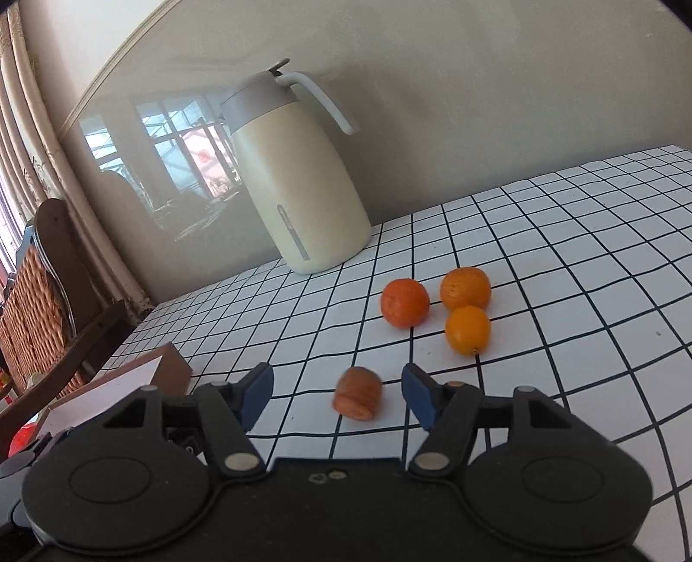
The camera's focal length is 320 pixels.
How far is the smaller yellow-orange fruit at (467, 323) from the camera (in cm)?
20.1
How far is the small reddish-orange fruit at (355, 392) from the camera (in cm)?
19.6
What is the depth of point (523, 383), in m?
0.16
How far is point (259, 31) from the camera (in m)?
0.37
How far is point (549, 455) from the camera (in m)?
0.05
